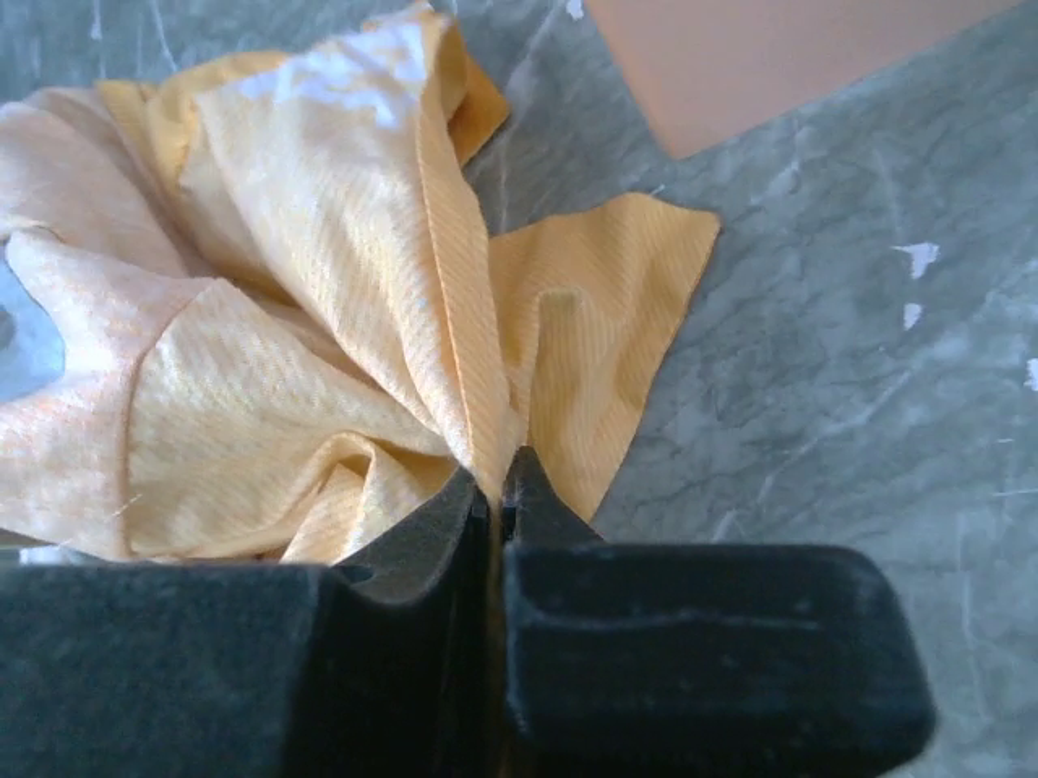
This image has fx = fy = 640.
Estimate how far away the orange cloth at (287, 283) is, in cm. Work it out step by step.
Physical size ~ 18.3 cm
Edges: (23, 283), (694, 283)
Size in pixels = 694 - 23 = 671 px
Distance from the camera = focal length * physical size / size in pixels = 640 * 18.3 / 671 = 17.5 cm
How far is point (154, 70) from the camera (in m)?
0.334
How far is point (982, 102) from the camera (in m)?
0.171
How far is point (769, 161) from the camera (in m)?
0.193
